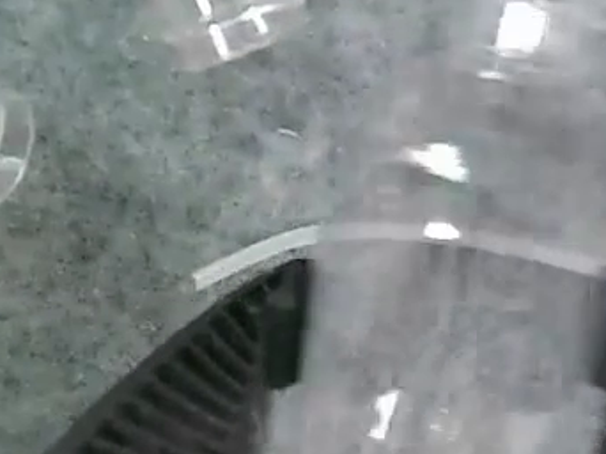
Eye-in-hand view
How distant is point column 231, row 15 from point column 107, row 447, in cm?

7.1

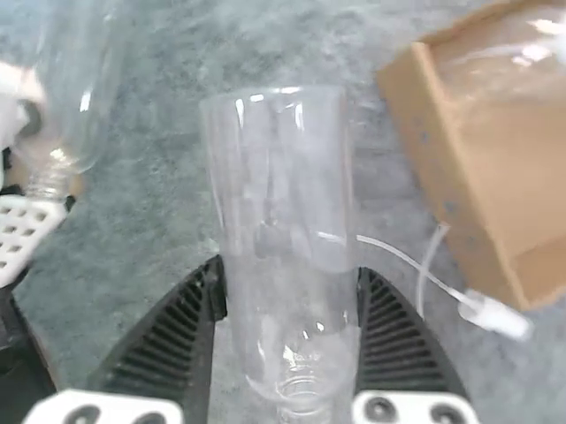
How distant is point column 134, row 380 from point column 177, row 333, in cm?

1.8

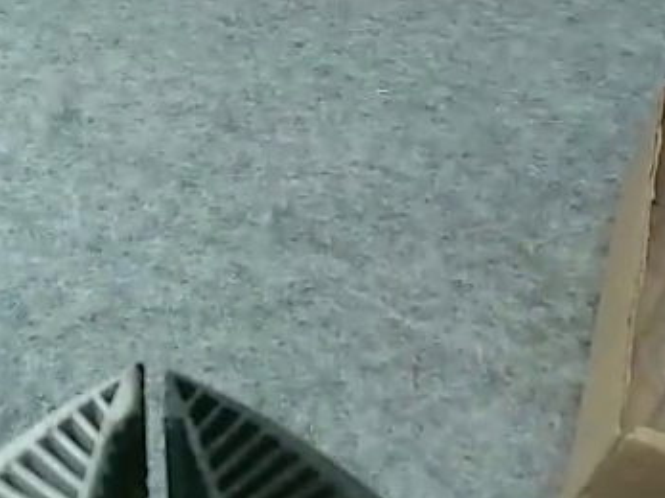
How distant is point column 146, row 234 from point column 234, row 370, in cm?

7.1

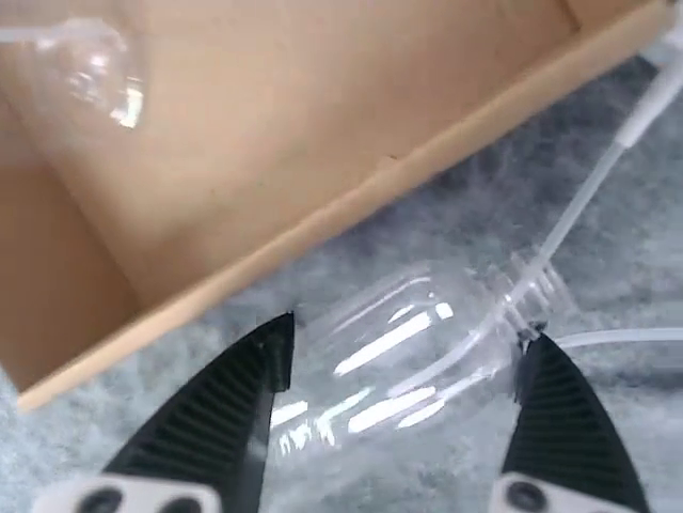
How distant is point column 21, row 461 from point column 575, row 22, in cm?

26.3

